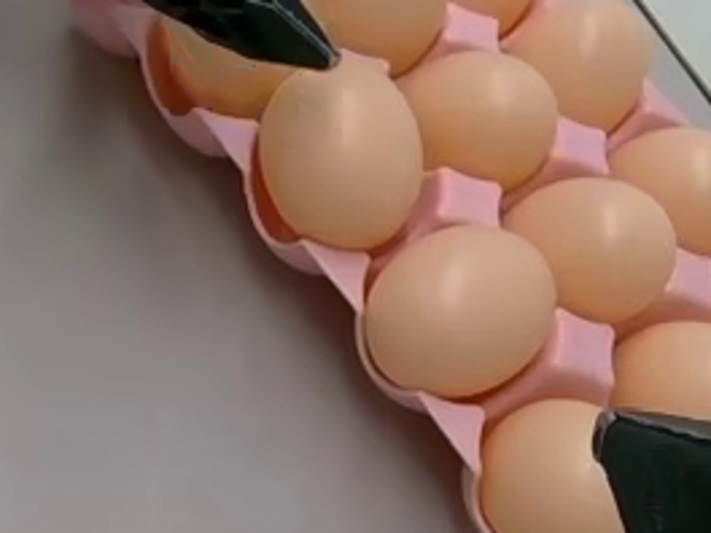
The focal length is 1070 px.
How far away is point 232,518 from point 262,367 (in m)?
0.043

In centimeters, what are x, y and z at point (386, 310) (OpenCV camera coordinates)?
(0.6, 1.0, 24.7)

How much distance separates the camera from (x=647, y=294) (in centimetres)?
27.6

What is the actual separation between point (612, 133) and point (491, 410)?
0.106 metres

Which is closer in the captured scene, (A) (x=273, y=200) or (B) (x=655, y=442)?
(B) (x=655, y=442)

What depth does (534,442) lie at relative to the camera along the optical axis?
24.2 cm

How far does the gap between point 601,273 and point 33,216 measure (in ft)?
0.468

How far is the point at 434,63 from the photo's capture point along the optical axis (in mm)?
300

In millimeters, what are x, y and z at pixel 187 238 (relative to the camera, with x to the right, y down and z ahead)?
(-45, -8, 284)

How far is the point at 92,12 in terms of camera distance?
288mm

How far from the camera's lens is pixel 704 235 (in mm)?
300

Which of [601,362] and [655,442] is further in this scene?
[601,362]

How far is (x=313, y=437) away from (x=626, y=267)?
8.6 centimetres

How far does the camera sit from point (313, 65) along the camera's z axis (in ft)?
0.781

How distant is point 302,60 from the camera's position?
237 millimetres

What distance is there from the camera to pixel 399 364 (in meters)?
0.246

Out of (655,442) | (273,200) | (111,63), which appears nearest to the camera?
(655,442)

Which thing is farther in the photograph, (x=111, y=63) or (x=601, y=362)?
(x=111, y=63)

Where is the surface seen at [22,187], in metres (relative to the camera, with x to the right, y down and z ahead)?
(-0.087, -0.021, 0.273)

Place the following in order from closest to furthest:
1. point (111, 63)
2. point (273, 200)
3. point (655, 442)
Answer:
point (655, 442) < point (273, 200) < point (111, 63)

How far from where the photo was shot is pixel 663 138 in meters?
0.311

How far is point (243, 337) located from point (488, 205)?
7.0 cm

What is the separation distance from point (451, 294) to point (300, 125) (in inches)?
2.11
